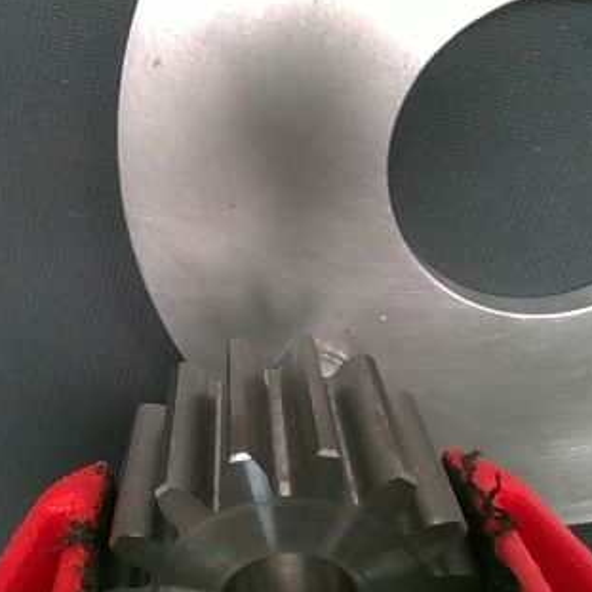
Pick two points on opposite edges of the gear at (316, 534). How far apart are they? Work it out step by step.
True size ≈ 3.9 cm
Edges: (116, 507), (467, 555)
Size in the image = √((467 - 116)² + (555 - 507)²) = 354 px
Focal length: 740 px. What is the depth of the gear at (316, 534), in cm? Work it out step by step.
Distance from the camera = focal length · true size / size in the image = 740 · 3.9 / 354 = 8.2 cm
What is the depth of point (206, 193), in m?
0.118
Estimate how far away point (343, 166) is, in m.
0.115
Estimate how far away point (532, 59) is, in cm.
11.2
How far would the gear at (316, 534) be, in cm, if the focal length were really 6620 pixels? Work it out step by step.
Distance from the camera = focal length · true size / size in the image = 6620 · 3.9 / 354 = 72.9 cm
